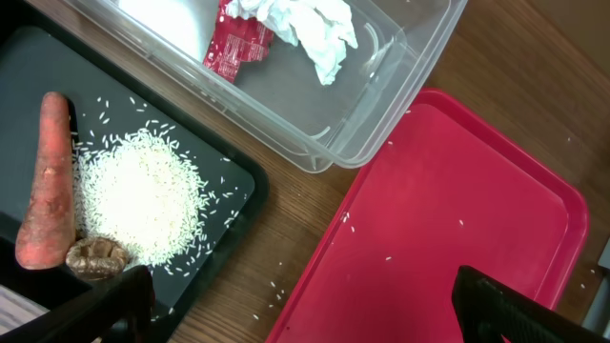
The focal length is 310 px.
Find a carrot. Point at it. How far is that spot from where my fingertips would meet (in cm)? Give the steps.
Where the fingertips would meet: at (303, 282), depth ≈ 9.5 cm
Carrot: at (45, 236), depth ≈ 23.9 cm
Forward = object depth - fingertip depth = 23.9 - 9.5 = 14.4 cm
Right of the fingertips ≈ -20.3 cm
Down from the fingertips ≈ 1.6 cm
Total distance = √(forward² + right² + down²) = √(14.4² + (-20.3)² + 1.6²) = 24.9 cm
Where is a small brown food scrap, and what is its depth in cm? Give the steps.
Pixel: (98, 258)
Edges: (97, 237), (97, 279)
Size in pixels = 279 - 237 = 42 px
Actual size ≈ 3.5 cm
Distance from the camera = focal length · actual size / size in pixels = 310 · 3.5 / 42 = 25.8 cm
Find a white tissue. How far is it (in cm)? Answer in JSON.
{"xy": [312, 22], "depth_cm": 29.0}
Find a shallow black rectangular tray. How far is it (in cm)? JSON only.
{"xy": [50, 62], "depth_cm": 27.0}
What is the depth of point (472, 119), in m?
0.352
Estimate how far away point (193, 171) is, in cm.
29.5
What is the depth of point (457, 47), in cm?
36.1
